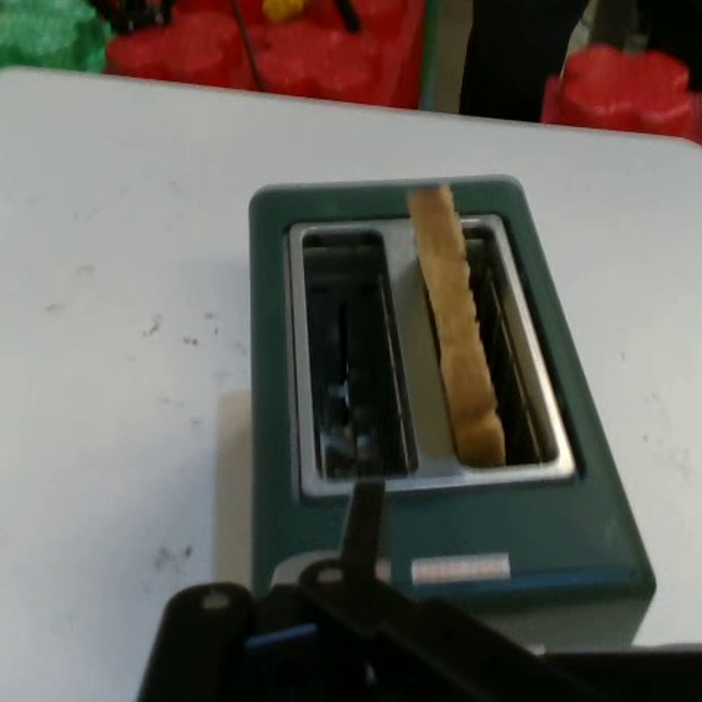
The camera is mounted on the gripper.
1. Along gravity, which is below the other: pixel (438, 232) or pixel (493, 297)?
pixel (493, 297)
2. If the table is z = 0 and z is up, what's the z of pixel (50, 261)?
0 millimetres
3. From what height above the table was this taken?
416 millimetres
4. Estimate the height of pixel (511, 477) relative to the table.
169 millimetres
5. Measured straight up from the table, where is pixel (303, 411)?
168 millimetres
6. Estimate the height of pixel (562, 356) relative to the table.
166 millimetres
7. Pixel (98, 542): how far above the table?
0 millimetres
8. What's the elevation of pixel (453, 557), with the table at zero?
168 millimetres
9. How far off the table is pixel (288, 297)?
163 millimetres
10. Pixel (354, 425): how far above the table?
81 millimetres
